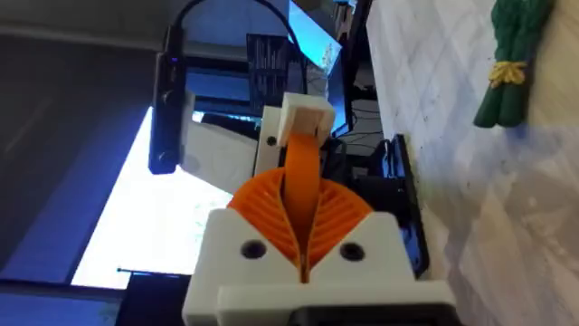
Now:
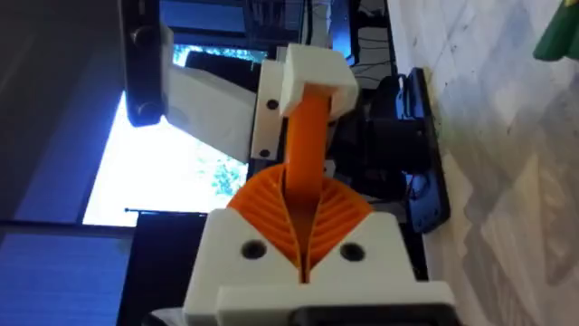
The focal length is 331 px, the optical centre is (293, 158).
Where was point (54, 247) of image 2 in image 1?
[38, 309]
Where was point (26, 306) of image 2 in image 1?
out of view
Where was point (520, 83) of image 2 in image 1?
[474, 146]
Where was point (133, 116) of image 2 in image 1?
[153, 164]
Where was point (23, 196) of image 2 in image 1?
[14, 253]
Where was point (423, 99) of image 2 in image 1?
[404, 160]
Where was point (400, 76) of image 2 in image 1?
[385, 141]
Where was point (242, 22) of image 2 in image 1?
[247, 92]
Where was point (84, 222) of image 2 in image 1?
[73, 282]
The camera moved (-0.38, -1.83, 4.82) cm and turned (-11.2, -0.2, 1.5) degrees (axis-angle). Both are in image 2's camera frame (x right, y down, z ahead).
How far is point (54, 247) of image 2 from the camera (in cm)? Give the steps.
Same point in image 1: (38, 309)
Lens distortion: small
Without the rotation = (38, 309) rotated by (11.2, 0.2, -1.5) degrees = (60, 242)
Disparity in x = 60 - 54 = 6 px, too small to triangulate
Depth ~ 198.3 cm
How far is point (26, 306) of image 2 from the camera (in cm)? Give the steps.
Same point in image 1: out of view, so can't triangulate
Depth ~ 180.7 cm
